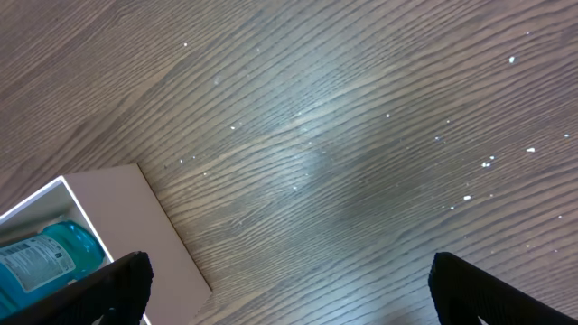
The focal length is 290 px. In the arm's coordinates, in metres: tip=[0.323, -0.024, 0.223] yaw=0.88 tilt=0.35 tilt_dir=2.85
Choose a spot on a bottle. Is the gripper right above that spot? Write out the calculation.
Bottle: at (57, 256)
Spot straight below the gripper: (317, 170)
Error right in the image: about -0.292 m
Error up in the image: about -0.099 m
Image right, in the arm's axes = (cos(yaw), sin(yaw)) = (cos(0.88), sin(0.88)) = (0.637, 0.771)
Image up, in the arm's axes = (-sin(yaw), cos(yaw)) = (-0.771, 0.637)
Move = error right * image right + error up * image up = -0.292 * (0.637, 0.771) + (-0.099) * (-0.771, 0.637) = (-0.110, -0.288) m
New position = tip + move = (0.323, -0.024) + (-0.110, -0.288) = (0.213, -0.312) m
Length of the move = sqrt((-0.110)^2 + (-0.288)^2) = 0.308 m
Lined up (within 0.02 m)? 0.308 >= 0.02, so no
